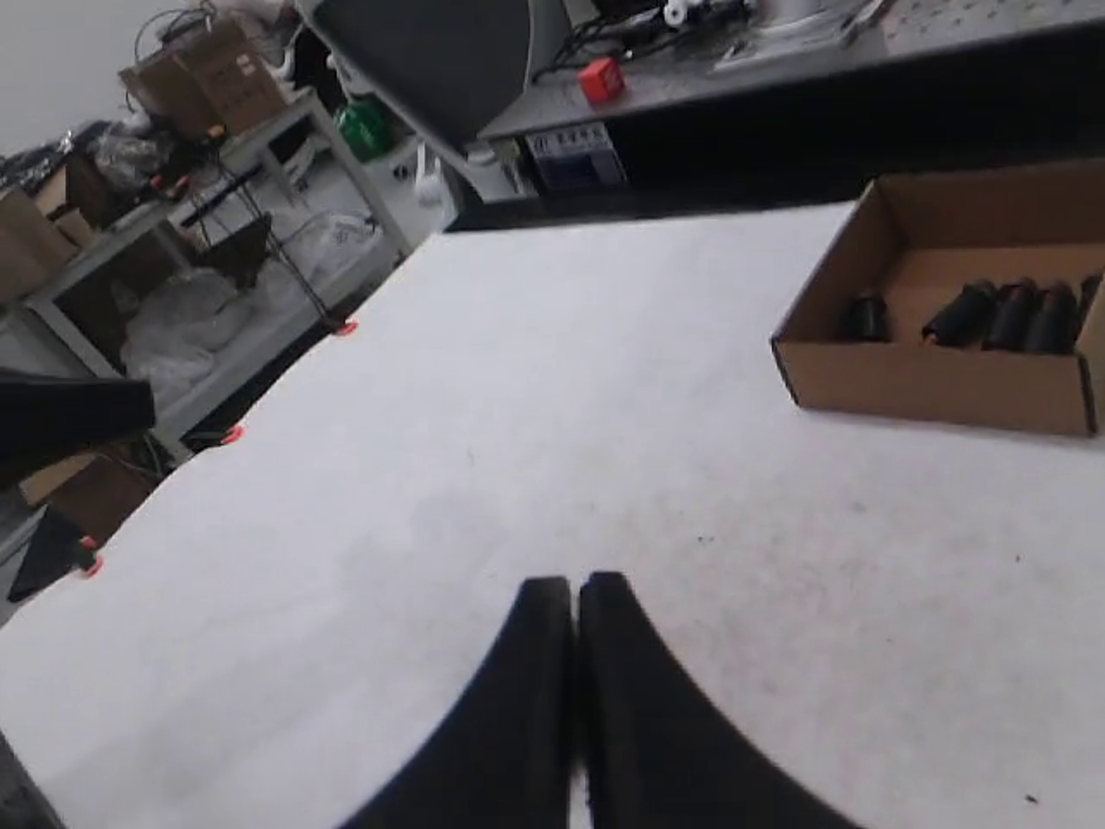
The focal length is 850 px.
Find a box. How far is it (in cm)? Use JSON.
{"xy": [209, 78], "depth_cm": 203.2}
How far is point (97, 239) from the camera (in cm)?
194.1
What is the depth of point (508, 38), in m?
1.210
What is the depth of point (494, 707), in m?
0.083
